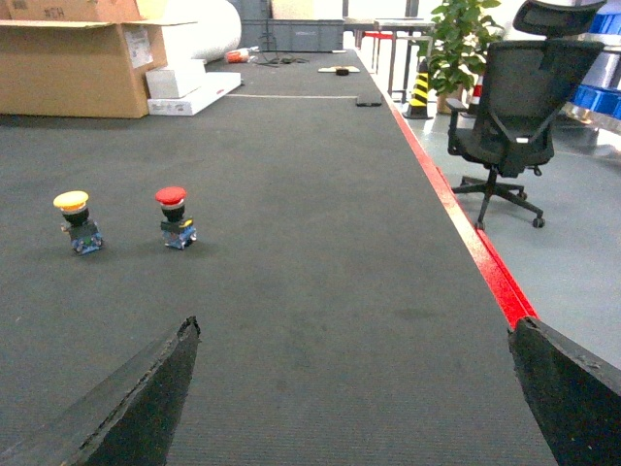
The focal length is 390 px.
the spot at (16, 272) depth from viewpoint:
49 cm
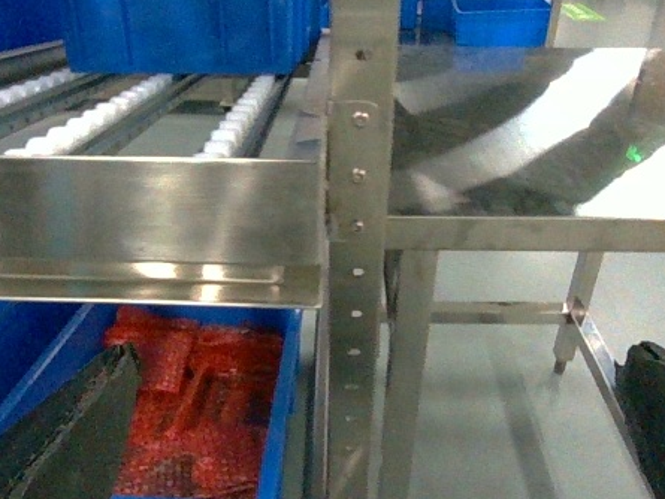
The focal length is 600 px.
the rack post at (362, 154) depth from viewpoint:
48 cm
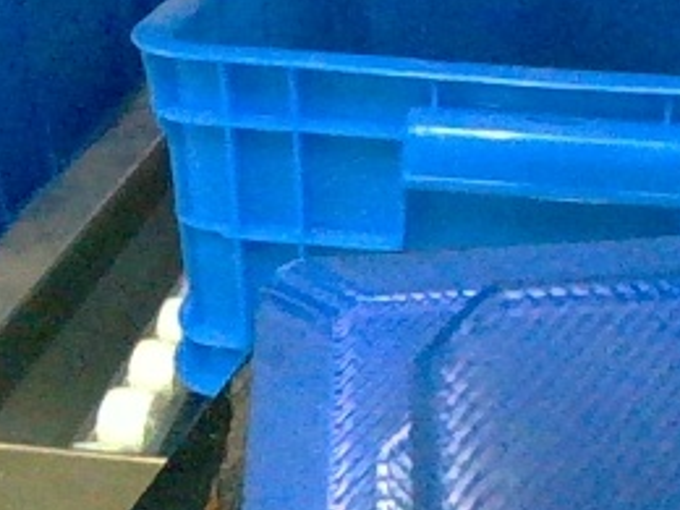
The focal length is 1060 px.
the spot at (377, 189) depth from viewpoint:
40 cm
